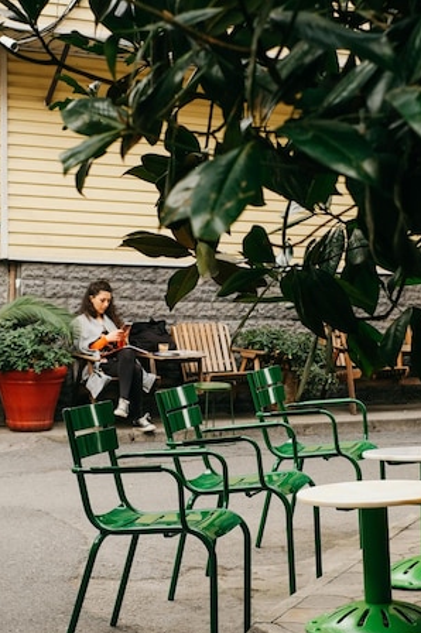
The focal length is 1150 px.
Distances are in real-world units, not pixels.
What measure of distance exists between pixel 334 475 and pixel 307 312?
8169mm

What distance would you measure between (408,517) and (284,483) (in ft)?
5.38

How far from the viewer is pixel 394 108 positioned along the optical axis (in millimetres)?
1263

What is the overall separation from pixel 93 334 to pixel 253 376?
18.6ft

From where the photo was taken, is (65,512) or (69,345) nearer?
(65,512)

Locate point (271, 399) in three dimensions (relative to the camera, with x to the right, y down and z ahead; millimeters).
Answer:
(428, 575, 8006)

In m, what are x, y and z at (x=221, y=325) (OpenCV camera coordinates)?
(0.14, 0.12, 15.07)

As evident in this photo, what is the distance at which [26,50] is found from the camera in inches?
522

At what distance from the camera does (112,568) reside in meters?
6.83

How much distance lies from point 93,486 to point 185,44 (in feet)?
26.4

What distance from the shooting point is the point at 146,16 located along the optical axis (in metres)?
2.13

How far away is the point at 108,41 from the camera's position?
193cm

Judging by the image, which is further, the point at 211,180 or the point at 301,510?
the point at 301,510

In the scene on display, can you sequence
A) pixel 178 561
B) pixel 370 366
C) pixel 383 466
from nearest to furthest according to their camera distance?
1. pixel 370 366
2. pixel 178 561
3. pixel 383 466

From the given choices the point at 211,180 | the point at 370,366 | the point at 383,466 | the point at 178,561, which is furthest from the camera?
the point at 383,466

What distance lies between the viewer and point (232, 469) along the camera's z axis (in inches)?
416

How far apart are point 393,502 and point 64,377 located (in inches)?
333

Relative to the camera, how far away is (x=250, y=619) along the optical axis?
5.49 metres

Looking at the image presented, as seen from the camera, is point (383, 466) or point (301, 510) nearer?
point (383, 466)

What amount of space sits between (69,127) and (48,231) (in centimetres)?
1280

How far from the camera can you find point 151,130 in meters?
1.64

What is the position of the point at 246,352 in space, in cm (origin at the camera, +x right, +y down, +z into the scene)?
(44, 45, 1422)

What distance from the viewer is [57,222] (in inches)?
565
